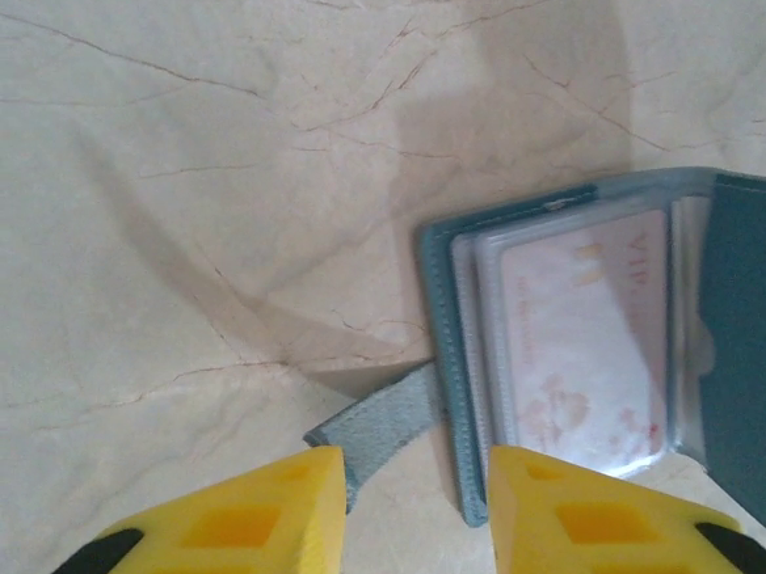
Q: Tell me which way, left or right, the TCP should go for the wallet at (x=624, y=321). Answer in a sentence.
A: The wallet at (x=624, y=321) is positioned to the gripper's right.
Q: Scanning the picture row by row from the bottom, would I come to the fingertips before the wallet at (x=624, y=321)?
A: Yes.
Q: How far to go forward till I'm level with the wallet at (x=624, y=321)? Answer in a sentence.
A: Depth-wise, along the approach, the wallet at (x=624, y=321) lies in front of the fingers by 0.068 m.
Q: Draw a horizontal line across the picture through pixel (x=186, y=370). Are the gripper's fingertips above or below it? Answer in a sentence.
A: The gripper's fingertips appear below pixel (x=186, y=370) in the picture.
